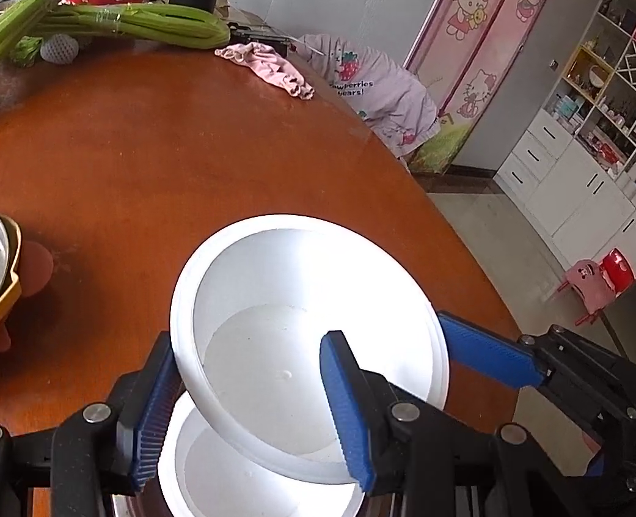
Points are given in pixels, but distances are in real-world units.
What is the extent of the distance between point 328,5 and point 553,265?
2.506 meters

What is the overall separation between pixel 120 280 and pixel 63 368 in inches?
3.27

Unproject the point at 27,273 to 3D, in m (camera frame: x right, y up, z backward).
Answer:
(-0.185, -0.012, -0.188)

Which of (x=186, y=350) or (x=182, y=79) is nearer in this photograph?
(x=186, y=350)

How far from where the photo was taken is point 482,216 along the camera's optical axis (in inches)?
97.82

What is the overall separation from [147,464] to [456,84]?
219.5 cm

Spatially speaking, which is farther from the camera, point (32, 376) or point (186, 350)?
point (32, 376)

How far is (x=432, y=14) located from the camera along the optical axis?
1400 millimetres

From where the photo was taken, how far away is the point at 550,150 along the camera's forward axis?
2521 millimetres

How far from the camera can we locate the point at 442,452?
0.068 meters

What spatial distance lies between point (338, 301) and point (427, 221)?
346mm

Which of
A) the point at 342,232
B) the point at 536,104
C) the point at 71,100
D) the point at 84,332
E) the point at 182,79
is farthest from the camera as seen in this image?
the point at 536,104

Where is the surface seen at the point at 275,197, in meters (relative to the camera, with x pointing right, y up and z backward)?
(-0.044, 0.064, -0.389)

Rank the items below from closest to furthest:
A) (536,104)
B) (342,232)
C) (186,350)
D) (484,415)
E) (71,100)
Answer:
(186,350) → (342,232) → (484,415) → (71,100) → (536,104)

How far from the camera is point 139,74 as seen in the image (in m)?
0.461

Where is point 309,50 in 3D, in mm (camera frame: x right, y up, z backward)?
(-6, 676, -1096)

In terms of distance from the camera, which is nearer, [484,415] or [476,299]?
[484,415]

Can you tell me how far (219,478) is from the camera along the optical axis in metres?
0.184

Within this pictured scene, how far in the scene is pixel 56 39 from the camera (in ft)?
1.231

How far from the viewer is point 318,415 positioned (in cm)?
15.1

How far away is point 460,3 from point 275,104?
4.885ft

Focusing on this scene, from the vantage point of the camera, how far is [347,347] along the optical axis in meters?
0.111

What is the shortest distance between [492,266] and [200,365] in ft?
7.460
